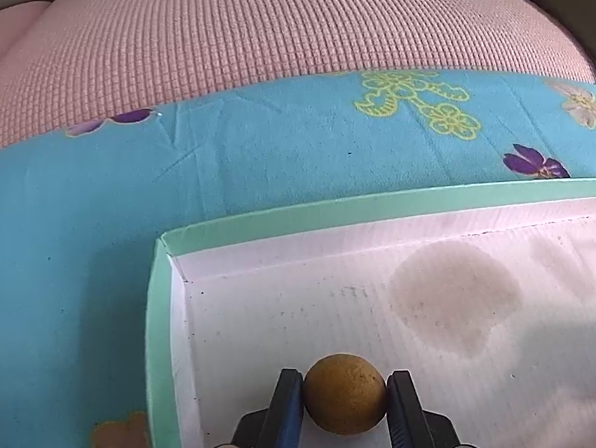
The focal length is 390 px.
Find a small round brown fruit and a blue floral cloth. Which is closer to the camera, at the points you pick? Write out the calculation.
Small round brown fruit: pixel (345, 391), depth: about 10.8 cm
Blue floral cloth: pixel (10, 273), depth: about 13.8 cm
Depths: 10.8 < 13.8
Closer: small round brown fruit
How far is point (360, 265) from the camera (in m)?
0.157
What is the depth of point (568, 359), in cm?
14.7
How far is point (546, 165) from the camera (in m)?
0.208
